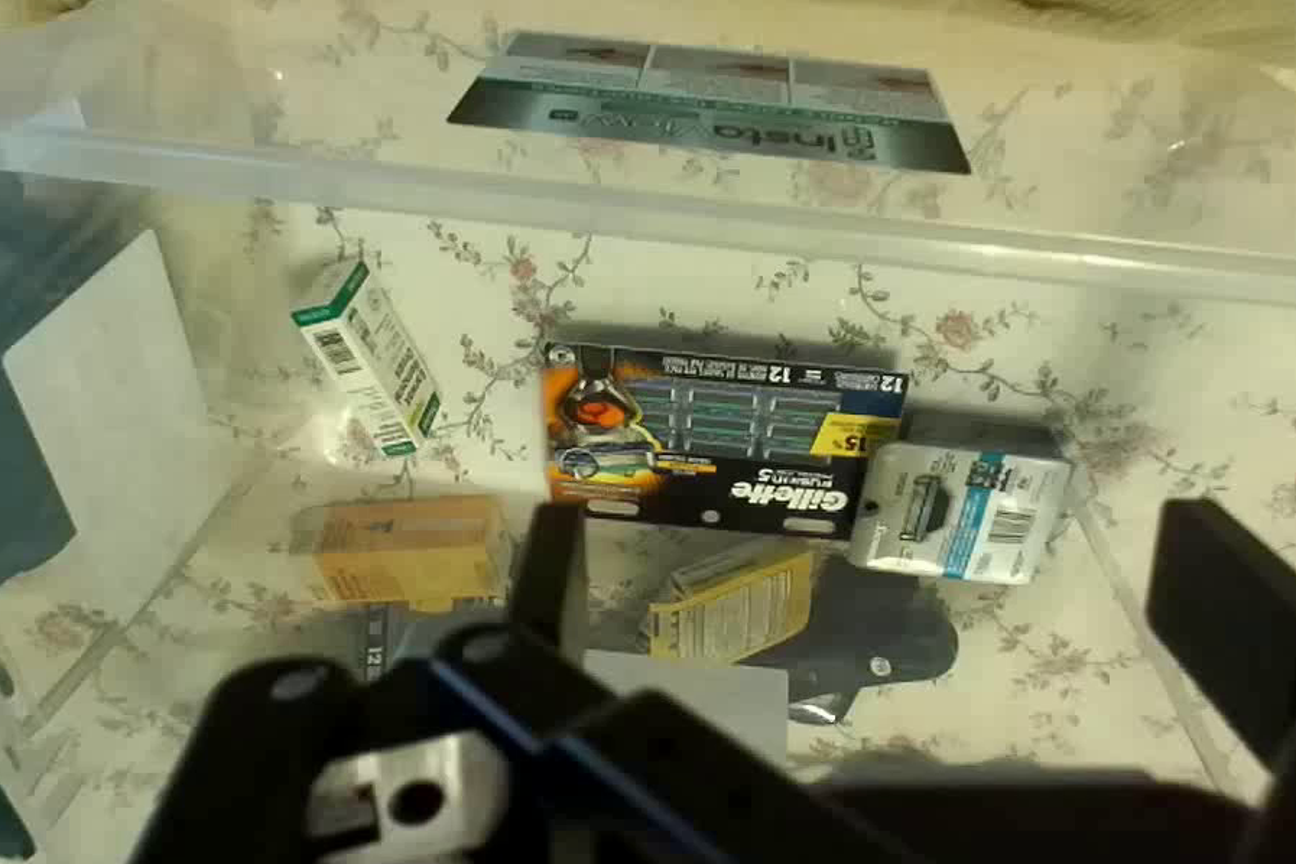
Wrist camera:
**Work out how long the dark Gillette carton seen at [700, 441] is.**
181 mm or so.

